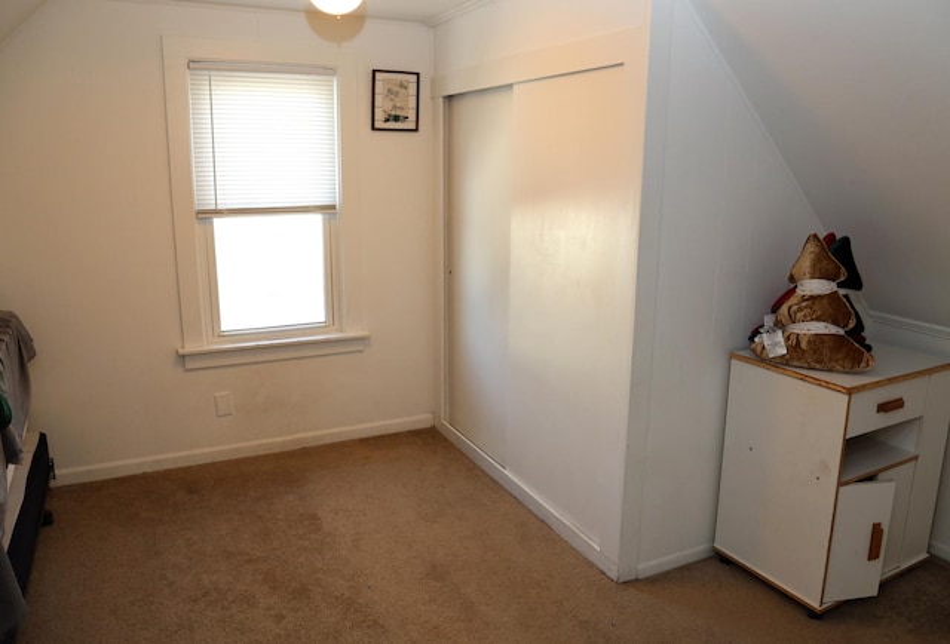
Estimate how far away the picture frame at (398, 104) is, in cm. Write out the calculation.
Edge pixels: (394, 70), (394, 131)
True span ≈ 31.3 cm
Span in pixels = 131 − 70 = 61 px
Focal length ≈ 730 px
Depth = focal length × true span ÷ span in pixels = 730 × 31.3 ÷ 61 = 374.6 cm
